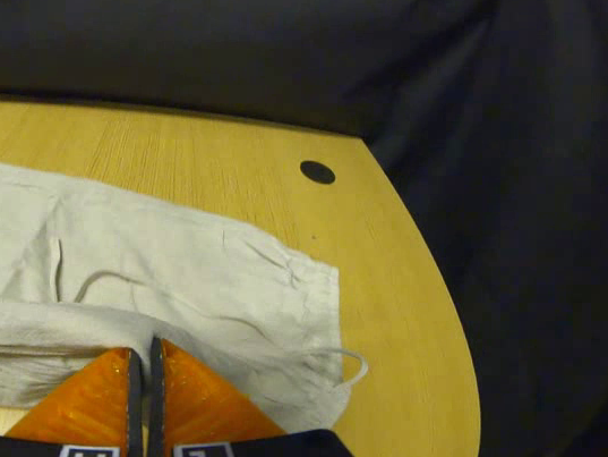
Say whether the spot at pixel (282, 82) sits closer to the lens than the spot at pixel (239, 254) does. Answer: No.
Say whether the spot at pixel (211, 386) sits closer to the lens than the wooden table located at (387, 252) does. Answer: Yes.
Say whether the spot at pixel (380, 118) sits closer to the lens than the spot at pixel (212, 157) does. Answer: No.
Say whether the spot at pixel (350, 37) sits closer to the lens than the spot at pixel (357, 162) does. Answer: Yes.
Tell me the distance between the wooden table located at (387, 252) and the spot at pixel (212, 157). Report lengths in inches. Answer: About 10.9 inches.
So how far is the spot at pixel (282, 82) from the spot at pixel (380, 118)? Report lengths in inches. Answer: About 8.7 inches.
